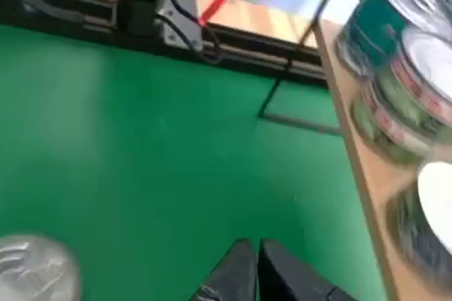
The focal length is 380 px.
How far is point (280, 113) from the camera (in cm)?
50.4
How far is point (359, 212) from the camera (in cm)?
45.6
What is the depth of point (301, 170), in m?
0.463
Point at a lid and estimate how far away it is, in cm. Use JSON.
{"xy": [12, 289], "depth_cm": 26.7}
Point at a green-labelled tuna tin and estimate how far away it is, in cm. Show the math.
Position in the image: (396, 141)
Opposite edges: (356, 98), (419, 160)
Apparent size = √((419 - 356)² + (160 - 98)²) = 88 px
Actual size ≈ 6.6 cm
Distance = focal length × actual size / apparent size = 380 × 6.6 / 88 = 28.5 cm
